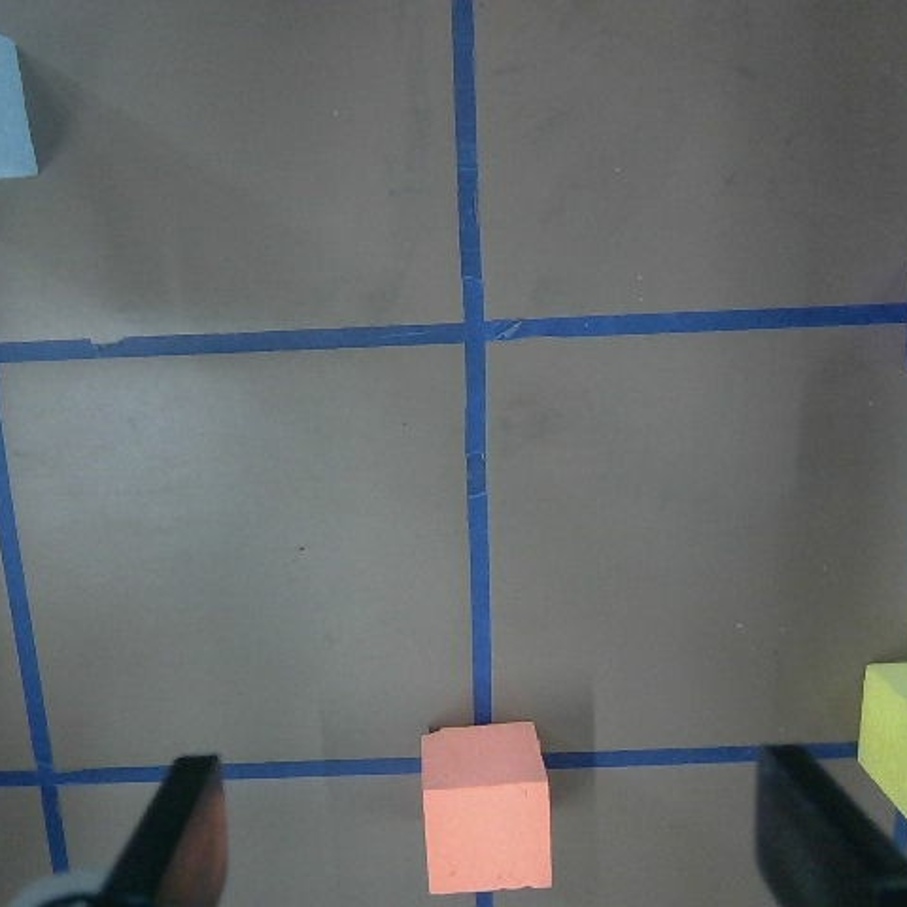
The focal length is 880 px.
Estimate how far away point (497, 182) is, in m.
0.421
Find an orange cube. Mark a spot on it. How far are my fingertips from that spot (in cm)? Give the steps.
Where the fingertips would meet: pixel (484, 770), depth: about 16.0 cm
Orange cube: pixel (480, 773), depth: about 43.9 cm
Ahead = object depth - fingertip depth = 43.9 - 16.0 = 27.9 cm
Right of the fingertips: about 1.9 cm
Down from the fingertips: about 10.2 cm
Total distance = sqrt(ahead^2 + right^2 + down^2) = sqrt(27.9^2 + 1.9^2 + 10.2^2) = 29.8 cm
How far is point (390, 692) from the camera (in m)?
0.481
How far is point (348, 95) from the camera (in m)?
0.413
